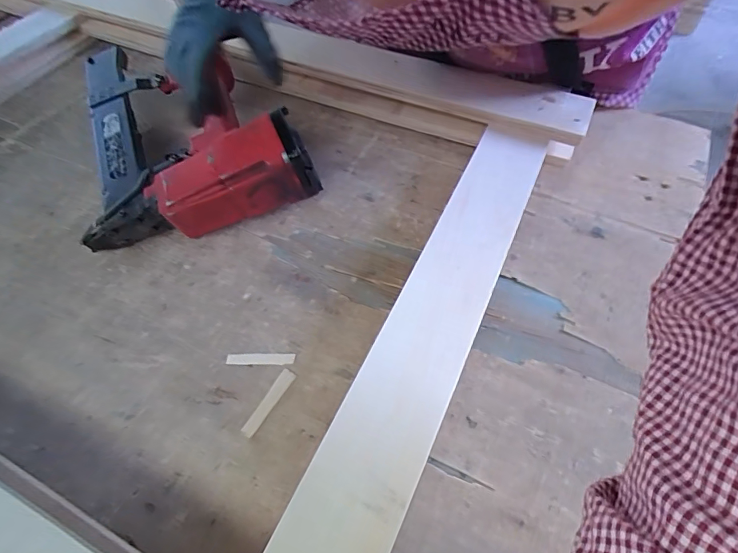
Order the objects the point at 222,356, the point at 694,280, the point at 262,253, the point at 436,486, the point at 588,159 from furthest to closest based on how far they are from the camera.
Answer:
the point at 588,159 → the point at 262,253 → the point at 222,356 → the point at 436,486 → the point at 694,280

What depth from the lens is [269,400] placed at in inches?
14.44

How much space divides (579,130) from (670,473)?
38.7cm

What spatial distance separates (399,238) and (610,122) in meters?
0.338

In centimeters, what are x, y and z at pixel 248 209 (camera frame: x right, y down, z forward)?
(-12.2, -6.7, 43.9)

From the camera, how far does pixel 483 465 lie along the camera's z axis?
1.110 ft

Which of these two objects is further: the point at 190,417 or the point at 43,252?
the point at 43,252

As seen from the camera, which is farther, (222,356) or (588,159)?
(588,159)

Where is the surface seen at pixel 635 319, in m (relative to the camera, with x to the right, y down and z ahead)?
(0.250, 0.040, 0.407)

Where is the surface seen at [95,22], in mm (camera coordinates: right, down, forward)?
(-421, -390, 668)

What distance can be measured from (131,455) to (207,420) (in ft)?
0.197

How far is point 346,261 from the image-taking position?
1.474 feet

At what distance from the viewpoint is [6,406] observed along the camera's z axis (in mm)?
364

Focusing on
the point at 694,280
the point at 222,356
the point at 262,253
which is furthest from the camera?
the point at 262,253

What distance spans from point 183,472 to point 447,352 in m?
0.224

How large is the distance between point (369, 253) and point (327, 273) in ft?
0.162

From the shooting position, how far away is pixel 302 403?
366 millimetres

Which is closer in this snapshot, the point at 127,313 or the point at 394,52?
the point at 127,313

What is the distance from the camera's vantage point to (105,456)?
342mm

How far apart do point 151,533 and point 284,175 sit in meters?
0.312

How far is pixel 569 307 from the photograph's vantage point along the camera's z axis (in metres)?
0.417

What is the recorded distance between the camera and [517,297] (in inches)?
16.64

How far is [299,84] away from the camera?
0.589m
